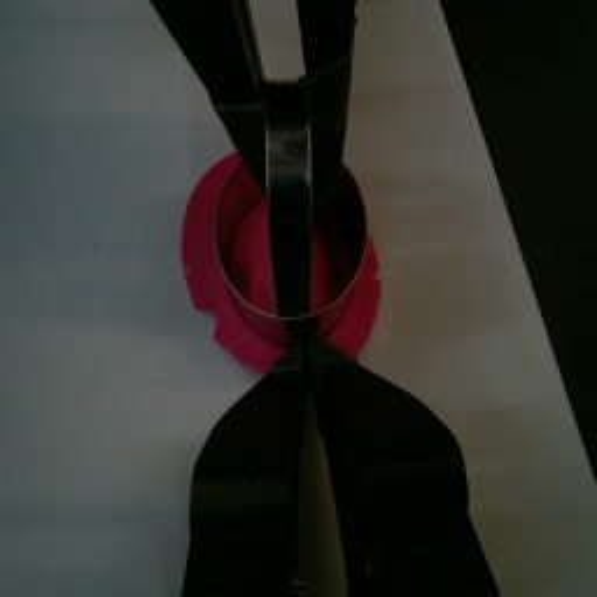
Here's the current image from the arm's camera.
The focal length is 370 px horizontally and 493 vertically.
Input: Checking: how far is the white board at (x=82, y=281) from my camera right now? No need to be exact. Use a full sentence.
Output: Relative to the camera, the white board at (x=82, y=281) sits at a depth of 17 cm.
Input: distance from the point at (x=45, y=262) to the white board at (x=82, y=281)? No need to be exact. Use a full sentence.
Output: The real-world distance between the point at (x=45, y=262) and the white board at (x=82, y=281) is approximately 2 cm.
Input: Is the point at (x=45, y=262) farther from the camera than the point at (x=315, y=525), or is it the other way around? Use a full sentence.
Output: Between the point at (x=45, y=262) and the point at (x=315, y=525), the greater distance from the camera belongs to the point at (x=45, y=262).
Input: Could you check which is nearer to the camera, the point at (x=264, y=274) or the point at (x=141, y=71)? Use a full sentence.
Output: When the point at (x=264, y=274) and the point at (x=141, y=71) are compared by distance to the camera, the closer is the point at (x=264, y=274).
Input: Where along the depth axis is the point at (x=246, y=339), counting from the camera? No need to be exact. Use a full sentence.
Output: The distance from the camera to the point at (x=246, y=339) is 14 cm.
